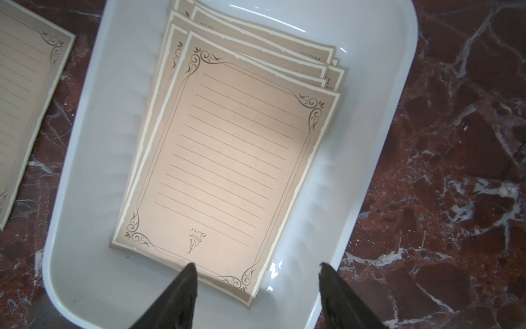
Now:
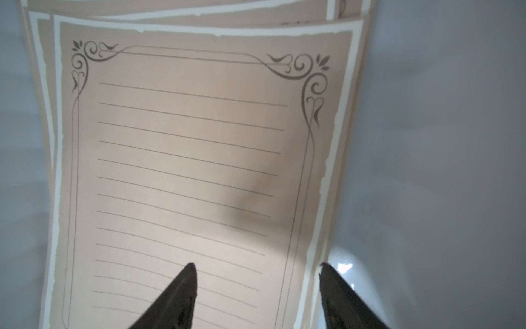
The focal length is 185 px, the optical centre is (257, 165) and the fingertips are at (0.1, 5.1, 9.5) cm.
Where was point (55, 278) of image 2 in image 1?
[140, 177]
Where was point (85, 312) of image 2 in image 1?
[149, 204]
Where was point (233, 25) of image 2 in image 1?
[285, 74]
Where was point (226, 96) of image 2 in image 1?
[273, 105]
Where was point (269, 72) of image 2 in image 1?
[297, 101]
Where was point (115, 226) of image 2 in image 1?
[185, 156]
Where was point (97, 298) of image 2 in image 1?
[159, 198]
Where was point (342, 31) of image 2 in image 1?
[331, 95]
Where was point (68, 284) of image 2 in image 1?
[146, 183]
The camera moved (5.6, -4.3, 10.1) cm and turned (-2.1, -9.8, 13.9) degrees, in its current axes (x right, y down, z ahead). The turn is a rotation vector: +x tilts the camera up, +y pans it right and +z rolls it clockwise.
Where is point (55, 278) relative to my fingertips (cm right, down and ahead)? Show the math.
Same point in image 1: (140, 177)
Lens distortion: small
Corrected for the turn = (140, 177) rotated by (2.1, 9.8, -13.9) degrees = (185, 191)
Shift in x = 185 - 55 = 130 px
Pixels from centre = 185 - 257 = -72 px
Depth = (focal length * move right - pixels from centre * move ahead) / shift = (185 * 5.6 - (-72) * 10.1) / 130 = (1036 - (-727.2)) / 130 = 1763.2 / 130 = 13.6 cm
Right of the camera ~ -14.9 cm
Down from the camera ~ 7.8 cm
Offset = (right, down, depth) - fingertips = (-14.9, 7.8, 13.6) - (0.1, 5.1, 9.5) = (-15.0, 2.7, 4.1) cm
Would closing now pinch that exact spot? no
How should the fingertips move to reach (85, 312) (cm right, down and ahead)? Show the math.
Same point in image 1: (149, 204)
Lens distortion: small
Corrected for the turn = (149, 204) rotated by (2.1, 9.8, -13.9) degrees = (199, 214)
Shift in x = 199 - 85 = 114 px
Pixels from centre = 199 - 257 = -58 px
Depth = (focal length * move right - pixels from centre * move ahead) / shift = (185 * 5.6 - (-58) * 10.1) / 114 = (1036 - (-585.8)) / 114 = 1621.8 / 114 = 14.2 cm
Right of the camera ~ -13.2 cm
Down from the camera ~ 10.5 cm
Offset = (right, down, depth) - fingertips = (-13.2, 10.5, 14.2) - (0.1, 5.1, 9.5) = (-13.3, 5.4, 4.7) cm
Would closing now pinch that exact spot? no
